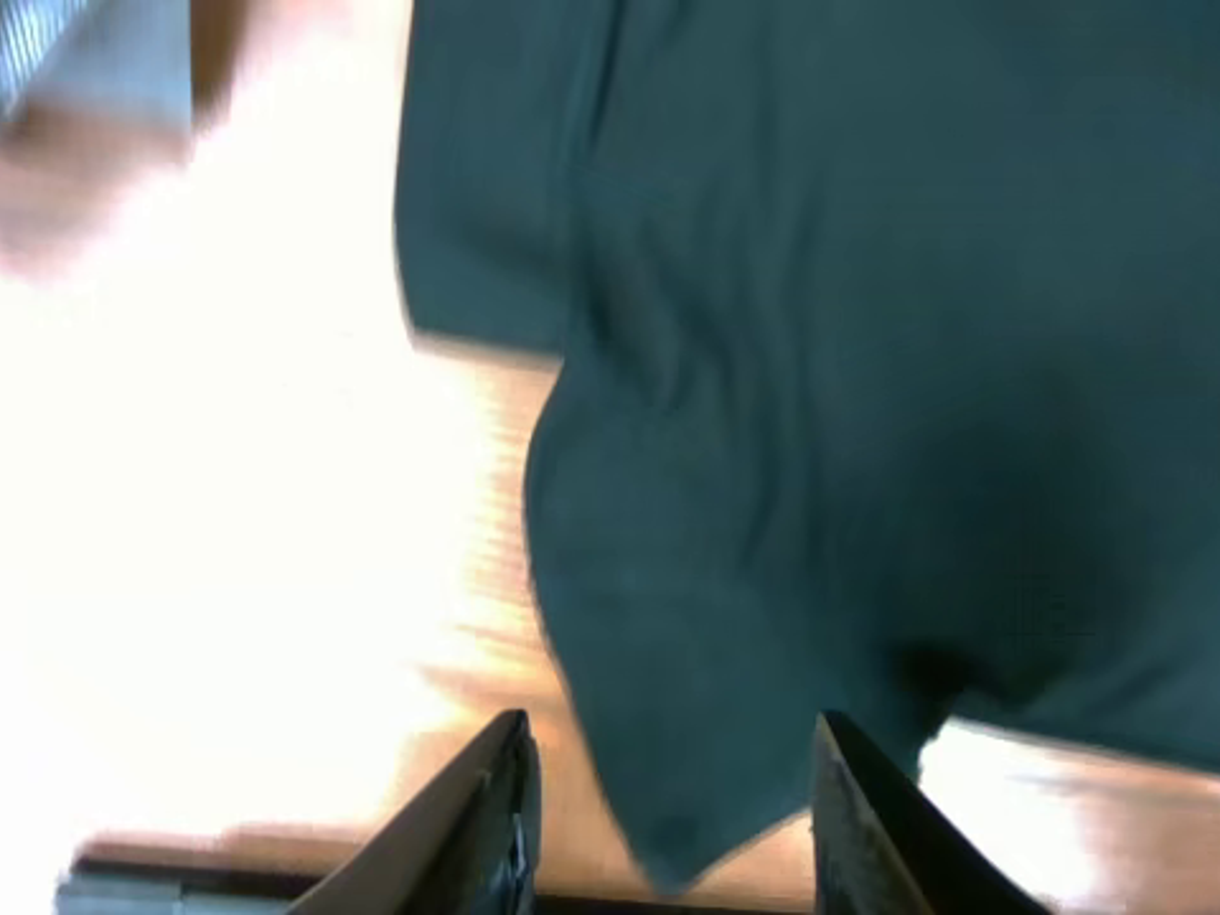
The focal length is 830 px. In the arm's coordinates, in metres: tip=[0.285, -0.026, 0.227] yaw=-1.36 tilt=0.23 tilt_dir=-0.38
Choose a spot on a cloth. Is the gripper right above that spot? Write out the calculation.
Cloth: pixel (997, 275)
Spot straight below the gripper: (598, 386)
Error right in the image ≈ 0.164 m
Error up in the image ≈ 0.044 m
Image right, in the arm's axes = (cos(yaw), sin(yaw)) = (cos(-1.36), sin(-1.36)) = (0.209, -0.978)
Image up, in the arm's axes = (-sin(yaw), cos(yaw)) = (0.978, 0.209)
Move = error right · image right + error up · image up = 0.164 · (0.209, -0.978) + 0.044 · (0.978, 0.209) = (0.077, -0.151) m
Target = tip + move = (0.285, -0.026) + (0.077, -0.151) = (0.362, -0.177) m
Distance to move = √(0.077² + (-0.151)²) = 0.169 m
Lined up (within 0.02 m)? 0.169 ≥ 0.02, so no
